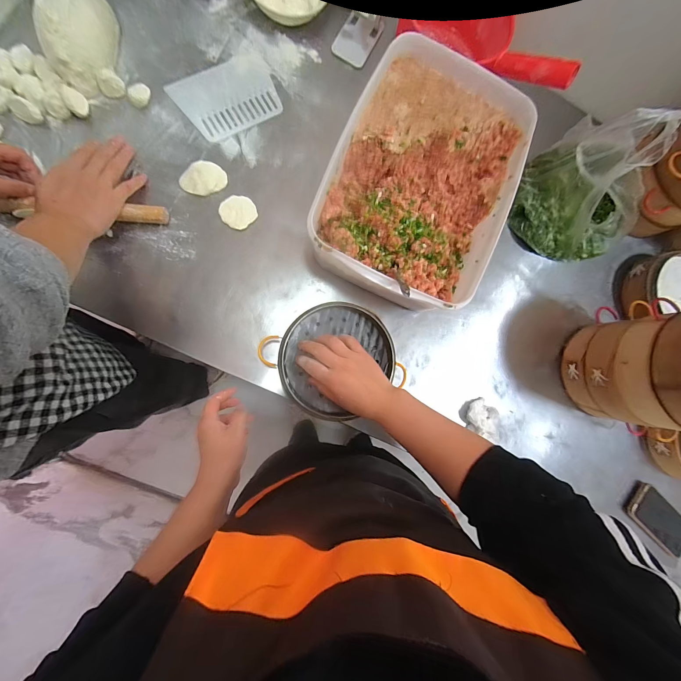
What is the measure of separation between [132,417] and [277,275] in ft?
1.265

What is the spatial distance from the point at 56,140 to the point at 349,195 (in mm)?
458

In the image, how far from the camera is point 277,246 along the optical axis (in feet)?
1.590

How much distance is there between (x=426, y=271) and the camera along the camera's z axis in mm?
455

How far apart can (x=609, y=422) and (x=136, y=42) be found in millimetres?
1054

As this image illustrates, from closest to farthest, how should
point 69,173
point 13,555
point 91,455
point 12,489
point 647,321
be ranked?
point 69,173
point 647,321
point 13,555
point 12,489
point 91,455

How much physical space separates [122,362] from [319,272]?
0.366 meters

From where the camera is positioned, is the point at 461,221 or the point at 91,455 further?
the point at 91,455

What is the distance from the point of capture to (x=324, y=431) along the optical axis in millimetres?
1126

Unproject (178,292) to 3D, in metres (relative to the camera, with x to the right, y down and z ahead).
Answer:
(-0.254, -0.076, 0.464)

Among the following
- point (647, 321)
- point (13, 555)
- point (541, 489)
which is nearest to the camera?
point (541, 489)

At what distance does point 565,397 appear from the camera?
1.807ft

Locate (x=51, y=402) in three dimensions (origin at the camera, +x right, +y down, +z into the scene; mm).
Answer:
(-345, 74, 355)

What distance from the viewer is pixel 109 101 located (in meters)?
0.473

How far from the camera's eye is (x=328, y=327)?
1.496 ft

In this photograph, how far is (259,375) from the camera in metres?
0.464

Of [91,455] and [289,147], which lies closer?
[289,147]

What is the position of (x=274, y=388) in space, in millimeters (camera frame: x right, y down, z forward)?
(-105, 75, 470)

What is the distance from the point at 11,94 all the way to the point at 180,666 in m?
0.720

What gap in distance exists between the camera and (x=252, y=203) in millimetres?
486

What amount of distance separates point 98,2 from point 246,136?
26.4 centimetres

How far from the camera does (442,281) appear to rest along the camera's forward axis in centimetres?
44.6
